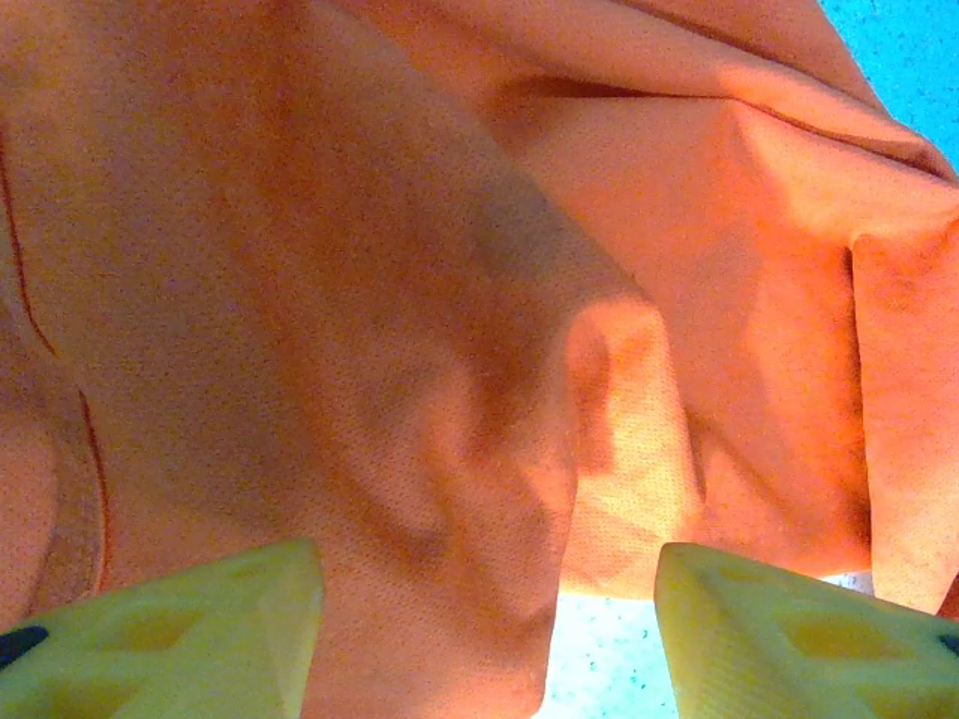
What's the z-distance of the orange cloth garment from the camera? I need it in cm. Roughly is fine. 15 cm
